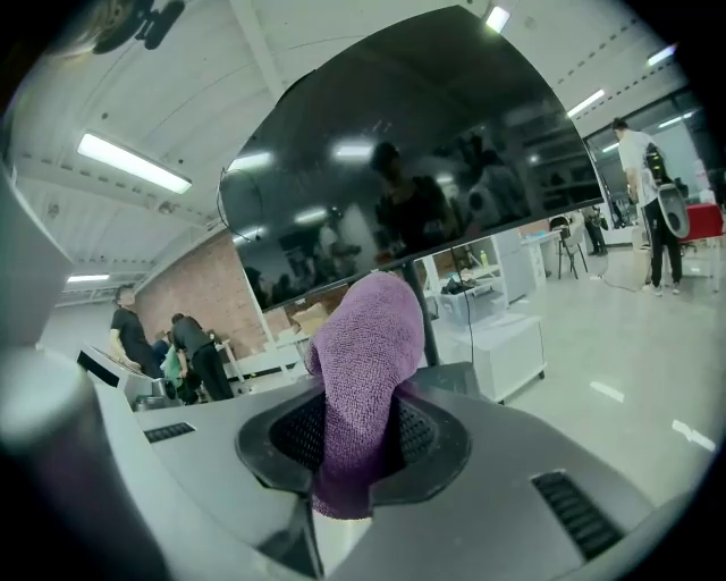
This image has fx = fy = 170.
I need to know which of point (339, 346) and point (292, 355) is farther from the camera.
My answer is point (292, 355).
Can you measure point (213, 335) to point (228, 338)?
Straight line: 0.9 ft.
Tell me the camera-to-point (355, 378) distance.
0.3 ft or so.
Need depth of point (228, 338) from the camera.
Maybe 8.3 ft.
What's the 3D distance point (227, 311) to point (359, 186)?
About 10.3 ft.
